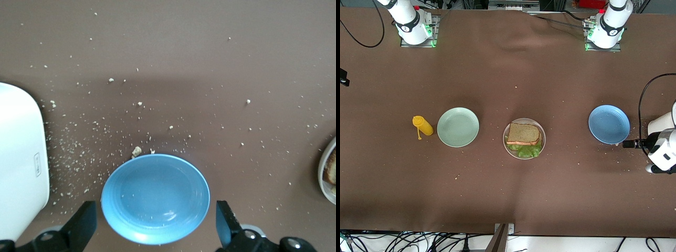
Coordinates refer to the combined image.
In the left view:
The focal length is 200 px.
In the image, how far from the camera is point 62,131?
33.9 cm

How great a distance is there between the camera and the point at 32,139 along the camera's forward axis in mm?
292

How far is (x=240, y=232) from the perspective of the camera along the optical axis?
105mm

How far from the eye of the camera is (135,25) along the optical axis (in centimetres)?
29.8

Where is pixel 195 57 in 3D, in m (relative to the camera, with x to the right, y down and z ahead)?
(0.041, -0.111, 0.319)

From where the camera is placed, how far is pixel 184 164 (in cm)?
35.1

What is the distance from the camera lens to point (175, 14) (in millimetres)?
298

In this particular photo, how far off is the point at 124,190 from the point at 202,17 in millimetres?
320

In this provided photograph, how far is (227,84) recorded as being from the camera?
0.337 metres

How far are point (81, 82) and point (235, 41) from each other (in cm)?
25.0

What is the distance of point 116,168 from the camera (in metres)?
0.369

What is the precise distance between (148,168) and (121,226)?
13.3cm

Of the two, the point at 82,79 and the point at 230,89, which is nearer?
the point at 82,79

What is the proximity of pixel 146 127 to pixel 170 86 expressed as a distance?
8.0 centimetres

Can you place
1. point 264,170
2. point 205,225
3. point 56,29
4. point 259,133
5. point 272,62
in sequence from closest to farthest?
point 56,29 → point 272,62 → point 259,133 → point 264,170 → point 205,225

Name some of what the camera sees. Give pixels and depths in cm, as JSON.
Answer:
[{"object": "blue plate", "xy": [154, 198], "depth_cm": 39.1}]

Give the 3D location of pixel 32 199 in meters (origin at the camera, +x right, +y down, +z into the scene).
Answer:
(-0.206, 0.107, 0.303)

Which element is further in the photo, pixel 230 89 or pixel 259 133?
pixel 259 133
